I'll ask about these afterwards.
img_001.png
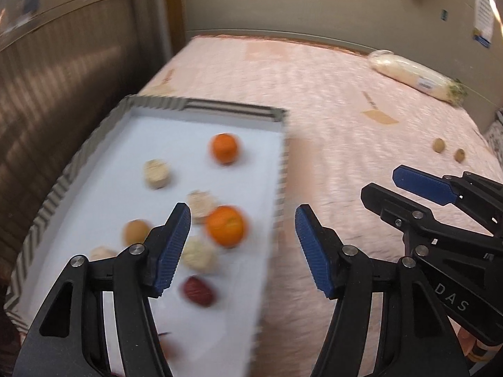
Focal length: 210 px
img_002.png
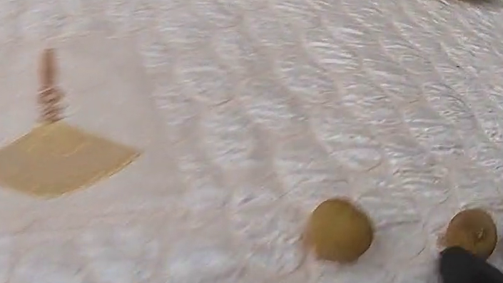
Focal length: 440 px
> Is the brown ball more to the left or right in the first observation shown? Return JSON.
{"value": "left"}
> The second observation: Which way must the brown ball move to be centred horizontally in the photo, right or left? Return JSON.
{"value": "left"}
